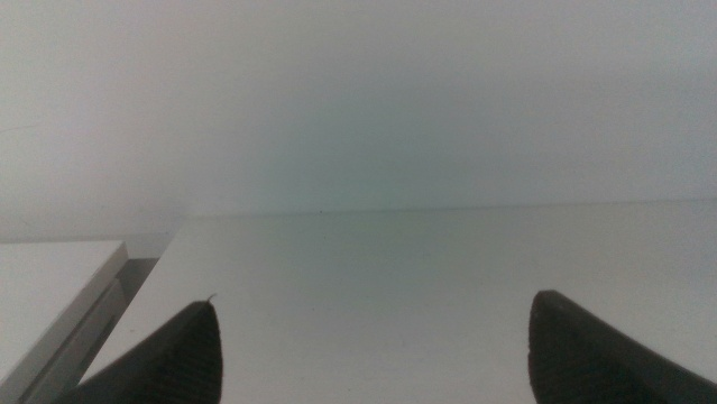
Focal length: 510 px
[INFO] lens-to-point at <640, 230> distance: 577 mm
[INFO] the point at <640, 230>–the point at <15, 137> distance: 742 mm
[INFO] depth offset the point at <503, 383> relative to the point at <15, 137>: -245 mm
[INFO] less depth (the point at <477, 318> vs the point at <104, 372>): the point at <104, 372>
